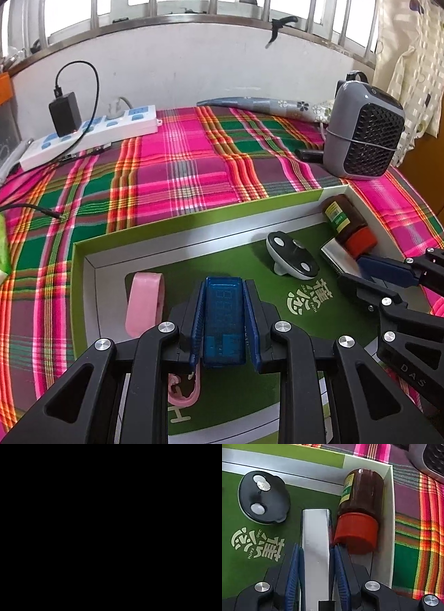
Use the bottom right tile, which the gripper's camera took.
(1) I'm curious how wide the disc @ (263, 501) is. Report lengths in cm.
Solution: 4.0cm
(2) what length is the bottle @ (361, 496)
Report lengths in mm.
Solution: 62mm
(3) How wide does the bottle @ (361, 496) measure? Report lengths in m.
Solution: 0.030m
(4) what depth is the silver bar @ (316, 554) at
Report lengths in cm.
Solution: 12.2cm
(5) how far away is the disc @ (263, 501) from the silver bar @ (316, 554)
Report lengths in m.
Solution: 0.051m
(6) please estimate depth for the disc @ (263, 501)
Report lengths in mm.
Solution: 134mm
